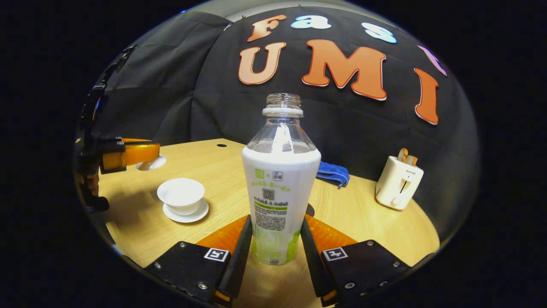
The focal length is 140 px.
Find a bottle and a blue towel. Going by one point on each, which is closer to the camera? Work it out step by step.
Bottle: pixel (280, 154), depth ≈ 8.0 cm
Blue towel: pixel (333, 172), depth ≈ 40.6 cm
Compare the depths: 8.0 < 40.6
Closer to the camera: bottle
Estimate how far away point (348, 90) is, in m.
0.392
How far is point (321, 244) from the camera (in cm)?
8.1
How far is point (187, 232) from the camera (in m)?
0.160
